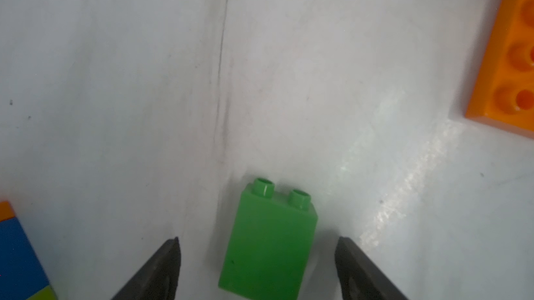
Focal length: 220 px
claw alignment to the small green studded plastic brick at (x=271, y=240) (cm) = right by 0.5, up by 1.2
